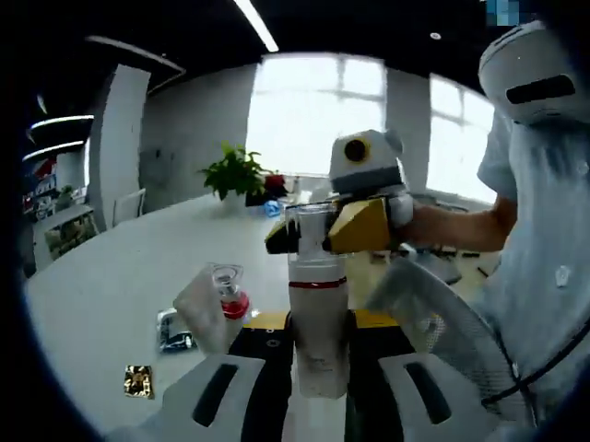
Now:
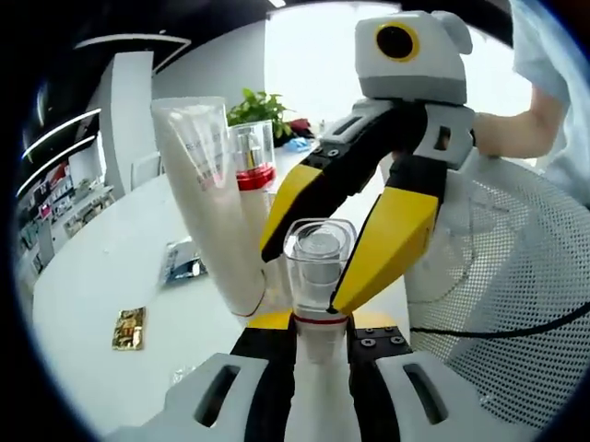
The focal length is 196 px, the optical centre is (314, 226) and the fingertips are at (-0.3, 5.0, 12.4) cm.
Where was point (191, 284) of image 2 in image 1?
[185, 355]
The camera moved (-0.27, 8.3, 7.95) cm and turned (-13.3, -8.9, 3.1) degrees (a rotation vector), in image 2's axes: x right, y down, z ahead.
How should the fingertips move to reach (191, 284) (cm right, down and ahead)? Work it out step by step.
In image 1: (185, 355)
Lens distortion: too large to triangulate
Depth ~ 20.0 cm
Right of the camera ~ -15.3 cm
Down from the camera ~ 7.2 cm
Offset = (right, down, depth) - fingertips = (-15.3, 7.2, 20.0) - (-0.3, 5.0, 12.4) = (-15.0, 2.2, 7.6) cm
Is that point where the fingertips would close? no
